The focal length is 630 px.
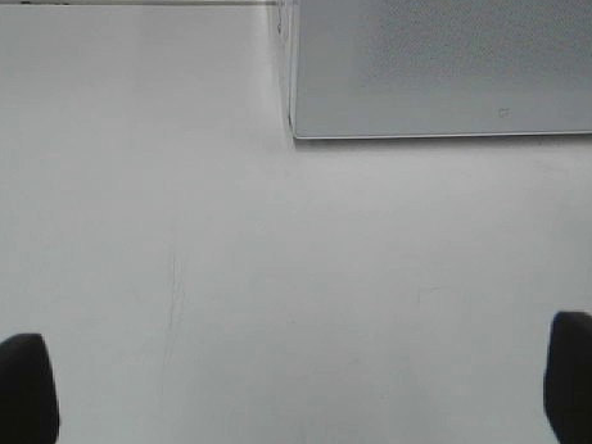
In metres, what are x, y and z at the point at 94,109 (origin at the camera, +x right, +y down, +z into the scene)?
(-0.180, -0.101, 0.571)

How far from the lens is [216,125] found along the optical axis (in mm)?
559

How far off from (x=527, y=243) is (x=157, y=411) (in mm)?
287

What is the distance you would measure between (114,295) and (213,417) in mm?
115

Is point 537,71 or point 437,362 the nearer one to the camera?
point 437,362

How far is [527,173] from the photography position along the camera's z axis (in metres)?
0.521

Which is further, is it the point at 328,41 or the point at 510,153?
the point at 510,153

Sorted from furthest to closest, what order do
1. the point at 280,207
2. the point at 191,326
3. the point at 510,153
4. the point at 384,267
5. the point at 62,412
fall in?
1. the point at 510,153
2. the point at 280,207
3. the point at 384,267
4. the point at 191,326
5. the point at 62,412

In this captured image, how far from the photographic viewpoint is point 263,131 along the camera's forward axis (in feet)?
1.821

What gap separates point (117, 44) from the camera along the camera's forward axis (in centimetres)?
64.0

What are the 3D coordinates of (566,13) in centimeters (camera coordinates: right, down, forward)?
(19.4, -15.0, 45.3)

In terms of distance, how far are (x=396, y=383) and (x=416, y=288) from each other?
0.076 m

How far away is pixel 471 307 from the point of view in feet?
1.425

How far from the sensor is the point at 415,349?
412 millimetres

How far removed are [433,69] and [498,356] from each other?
0.711ft

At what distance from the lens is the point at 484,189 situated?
51.0 centimetres

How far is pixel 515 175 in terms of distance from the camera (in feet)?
1.710

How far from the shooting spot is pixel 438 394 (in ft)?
1.287

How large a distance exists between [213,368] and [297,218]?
13.8 centimetres

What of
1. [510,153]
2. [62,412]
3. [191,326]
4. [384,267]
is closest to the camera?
[62,412]

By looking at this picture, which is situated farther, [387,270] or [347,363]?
[387,270]

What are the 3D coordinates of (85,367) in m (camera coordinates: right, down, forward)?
(-0.132, 0.091, 0.402)

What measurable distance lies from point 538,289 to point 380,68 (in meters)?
0.197
